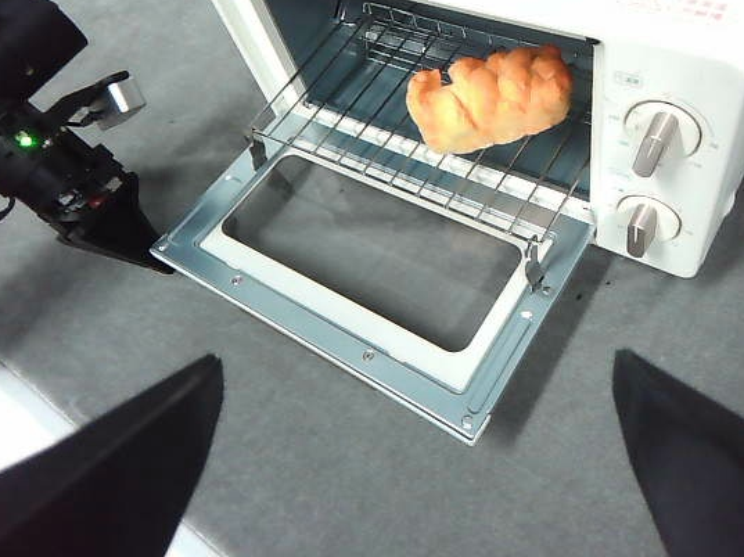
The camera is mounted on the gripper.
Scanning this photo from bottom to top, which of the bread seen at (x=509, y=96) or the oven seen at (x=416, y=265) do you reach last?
The bread
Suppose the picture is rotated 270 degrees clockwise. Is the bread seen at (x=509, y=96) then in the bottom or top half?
Top
